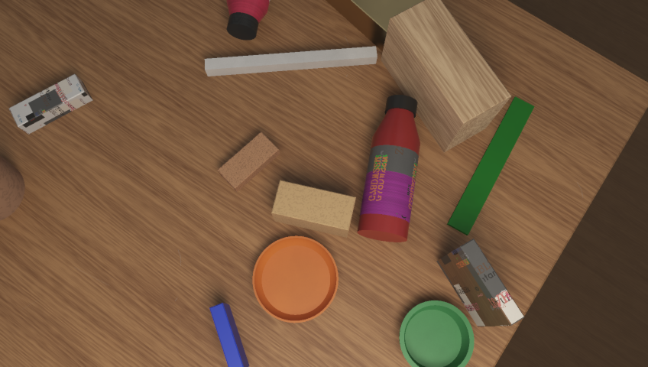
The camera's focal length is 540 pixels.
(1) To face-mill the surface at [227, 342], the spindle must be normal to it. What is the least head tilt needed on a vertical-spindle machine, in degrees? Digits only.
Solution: 0
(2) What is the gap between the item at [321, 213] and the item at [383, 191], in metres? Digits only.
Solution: 0.006
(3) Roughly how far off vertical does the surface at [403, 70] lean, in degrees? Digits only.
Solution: 0
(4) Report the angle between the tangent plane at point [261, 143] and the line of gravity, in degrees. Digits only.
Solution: 90
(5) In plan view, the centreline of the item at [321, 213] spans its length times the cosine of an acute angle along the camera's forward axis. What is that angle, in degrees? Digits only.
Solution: 78
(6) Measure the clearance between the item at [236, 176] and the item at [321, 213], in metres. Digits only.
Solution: 0.029
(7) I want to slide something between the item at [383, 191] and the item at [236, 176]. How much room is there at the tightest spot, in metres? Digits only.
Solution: 0.086
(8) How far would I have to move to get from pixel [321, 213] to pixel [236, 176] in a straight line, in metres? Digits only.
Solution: 0.093
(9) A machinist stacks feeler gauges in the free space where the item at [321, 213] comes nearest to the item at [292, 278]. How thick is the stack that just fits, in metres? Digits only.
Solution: 0.010
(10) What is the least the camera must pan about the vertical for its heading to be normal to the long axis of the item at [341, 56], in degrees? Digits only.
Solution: 5
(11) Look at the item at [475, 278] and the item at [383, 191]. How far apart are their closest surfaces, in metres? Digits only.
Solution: 0.034
